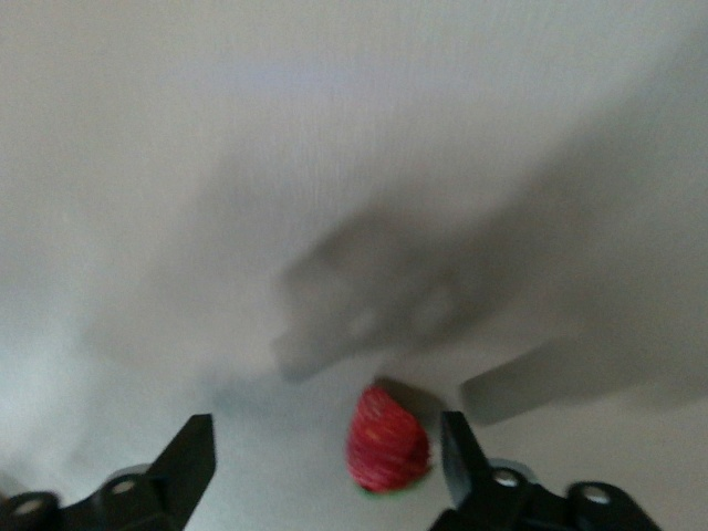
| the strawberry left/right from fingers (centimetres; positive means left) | -2.2 |
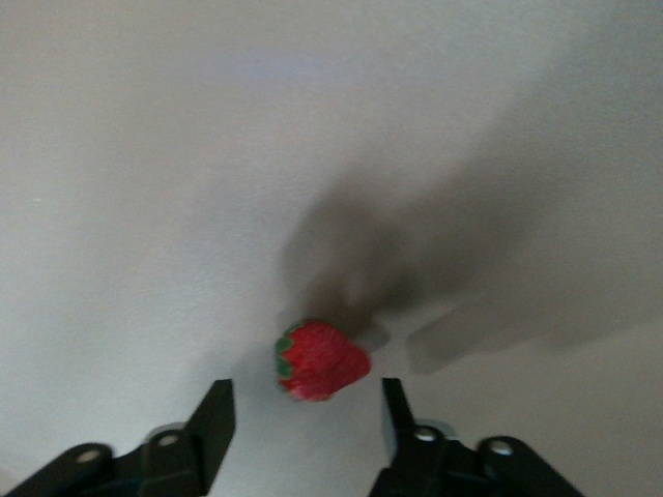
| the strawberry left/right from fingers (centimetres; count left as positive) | -0.6 |
